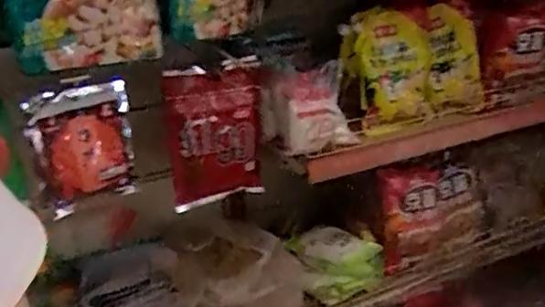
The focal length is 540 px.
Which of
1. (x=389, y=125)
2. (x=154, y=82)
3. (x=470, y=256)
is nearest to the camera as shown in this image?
(x=154, y=82)

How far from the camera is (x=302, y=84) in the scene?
1020 millimetres

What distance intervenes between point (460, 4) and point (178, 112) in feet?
1.782

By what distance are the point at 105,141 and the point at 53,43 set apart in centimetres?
17.2

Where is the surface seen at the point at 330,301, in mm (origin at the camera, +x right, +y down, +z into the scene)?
(115, 294, 1071)

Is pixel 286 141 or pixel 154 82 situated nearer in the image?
pixel 154 82

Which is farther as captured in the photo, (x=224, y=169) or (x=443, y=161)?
(x=443, y=161)

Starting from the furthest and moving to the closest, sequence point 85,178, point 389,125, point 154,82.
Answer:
point 389,125 → point 154,82 → point 85,178

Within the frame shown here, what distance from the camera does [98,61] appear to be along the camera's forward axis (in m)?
0.666

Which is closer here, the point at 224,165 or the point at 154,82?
the point at 154,82

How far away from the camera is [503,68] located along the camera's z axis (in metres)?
1.161

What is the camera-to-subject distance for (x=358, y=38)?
100.9 cm

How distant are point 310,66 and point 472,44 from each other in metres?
0.327

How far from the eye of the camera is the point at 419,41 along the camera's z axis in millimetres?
1032

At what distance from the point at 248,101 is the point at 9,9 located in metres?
0.390

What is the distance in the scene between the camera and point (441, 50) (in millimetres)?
1068

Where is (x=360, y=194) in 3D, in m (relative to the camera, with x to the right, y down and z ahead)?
(0.189, 0.087, 1.158)

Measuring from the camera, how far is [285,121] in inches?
38.88

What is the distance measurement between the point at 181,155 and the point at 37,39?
1.107 ft

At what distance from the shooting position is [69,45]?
644 millimetres

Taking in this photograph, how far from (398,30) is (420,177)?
325 millimetres

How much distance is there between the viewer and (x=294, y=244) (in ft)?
3.678

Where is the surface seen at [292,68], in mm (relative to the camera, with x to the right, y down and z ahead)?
(37, -157, 1007)
